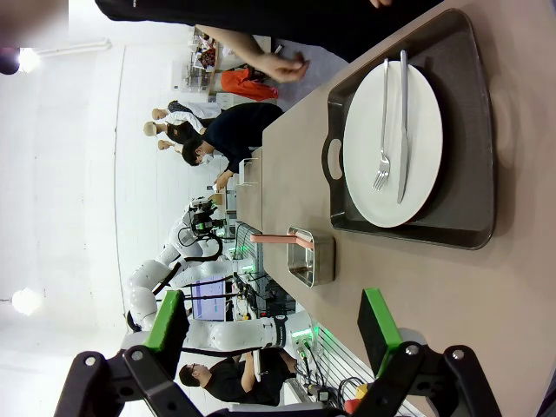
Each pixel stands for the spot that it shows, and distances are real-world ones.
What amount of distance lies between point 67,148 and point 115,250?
1624mm

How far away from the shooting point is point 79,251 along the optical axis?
3809 mm

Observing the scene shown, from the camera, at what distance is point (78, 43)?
3532 mm

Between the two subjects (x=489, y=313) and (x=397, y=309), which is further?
(x=397, y=309)

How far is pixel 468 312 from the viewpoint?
1.090 ft

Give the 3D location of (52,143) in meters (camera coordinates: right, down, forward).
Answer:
(-3.236, -0.999, 3.592)

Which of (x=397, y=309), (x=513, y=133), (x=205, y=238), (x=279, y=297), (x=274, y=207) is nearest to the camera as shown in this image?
(x=513, y=133)

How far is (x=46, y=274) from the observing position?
11.939ft

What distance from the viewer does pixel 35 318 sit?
355.5 cm

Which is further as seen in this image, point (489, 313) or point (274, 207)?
point (274, 207)

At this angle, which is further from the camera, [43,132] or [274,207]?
[43,132]

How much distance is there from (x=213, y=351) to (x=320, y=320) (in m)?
0.531

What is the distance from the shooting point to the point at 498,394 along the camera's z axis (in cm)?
26.5

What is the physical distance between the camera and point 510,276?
27.6 centimetres

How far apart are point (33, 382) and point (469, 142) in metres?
5.355

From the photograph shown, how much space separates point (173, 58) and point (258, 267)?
3.498m

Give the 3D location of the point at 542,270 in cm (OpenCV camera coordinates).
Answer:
(26.7, 5.8, 23.5)

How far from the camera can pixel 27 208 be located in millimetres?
3519

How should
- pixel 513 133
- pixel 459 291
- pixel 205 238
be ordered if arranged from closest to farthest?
pixel 513 133 < pixel 459 291 < pixel 205 238

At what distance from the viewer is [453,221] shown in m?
0.364

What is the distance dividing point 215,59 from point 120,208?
2.448 meters

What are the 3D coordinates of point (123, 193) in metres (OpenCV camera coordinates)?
(-2.143, -0.283, 3.970)

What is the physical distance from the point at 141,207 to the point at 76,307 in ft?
6.002
